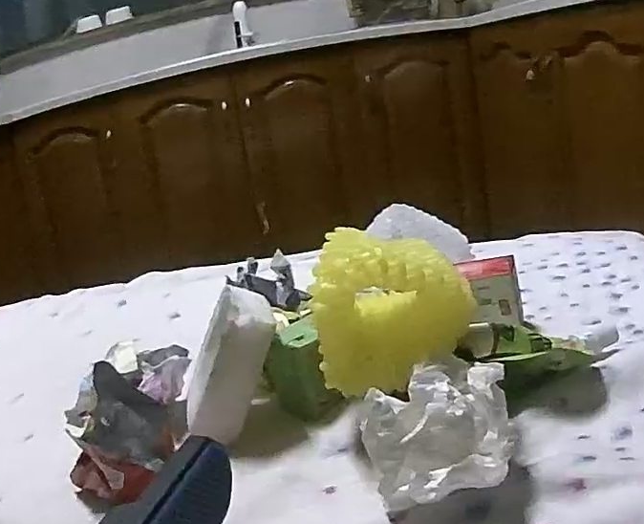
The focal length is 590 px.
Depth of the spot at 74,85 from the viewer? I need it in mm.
2061
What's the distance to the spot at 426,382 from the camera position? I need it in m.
0.248
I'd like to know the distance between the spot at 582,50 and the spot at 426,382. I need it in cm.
106.0
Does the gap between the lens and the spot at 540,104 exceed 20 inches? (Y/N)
Y.
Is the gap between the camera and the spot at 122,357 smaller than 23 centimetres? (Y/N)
N.
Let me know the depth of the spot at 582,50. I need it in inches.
41.8
